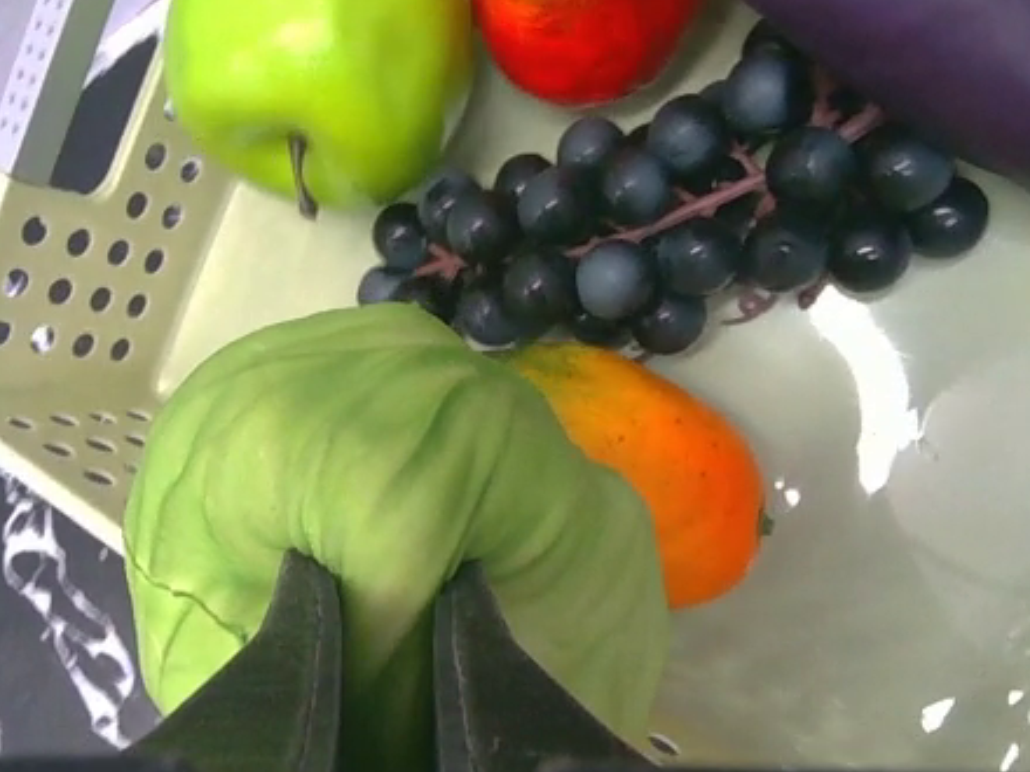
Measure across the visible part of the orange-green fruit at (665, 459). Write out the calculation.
True span ≈ 6.4 cm
Endpoints: (590, 346), (743, 576)
Span in the image = √((743 - 590)² + (576 - 346)²) = 276 px
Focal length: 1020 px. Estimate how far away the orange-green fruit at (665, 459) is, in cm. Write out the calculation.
Distance from the camera = focal length · true span / span in the image = 1020 · 6.4 / 276 = 23.7 cm
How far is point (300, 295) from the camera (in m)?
0.30
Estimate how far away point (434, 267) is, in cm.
25.9
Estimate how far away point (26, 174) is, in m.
0.25
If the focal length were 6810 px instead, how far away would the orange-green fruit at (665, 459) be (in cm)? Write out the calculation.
Distance from the camera = focal length · true span / span in the image = 6810 · 6.4 / 276 = 157.9 cm
